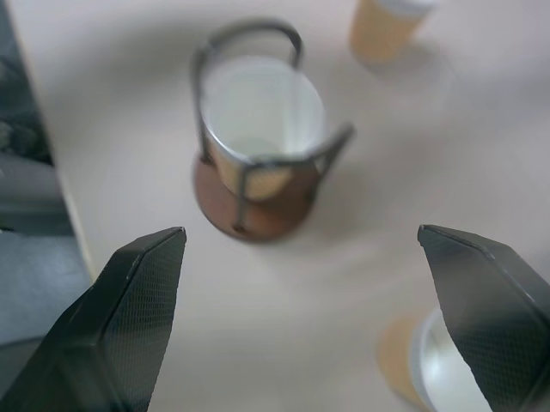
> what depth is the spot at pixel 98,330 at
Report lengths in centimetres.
Close to 5.7 centimetres.
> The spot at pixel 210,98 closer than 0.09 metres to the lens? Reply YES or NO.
NO
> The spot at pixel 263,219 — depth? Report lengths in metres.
Maybe 0.281 metres.
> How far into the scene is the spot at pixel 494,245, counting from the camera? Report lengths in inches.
I'd say 3.0 inches.
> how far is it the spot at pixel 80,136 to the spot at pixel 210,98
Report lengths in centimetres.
Around 14.6 centimetres.
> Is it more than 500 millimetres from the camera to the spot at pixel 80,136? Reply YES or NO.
NO
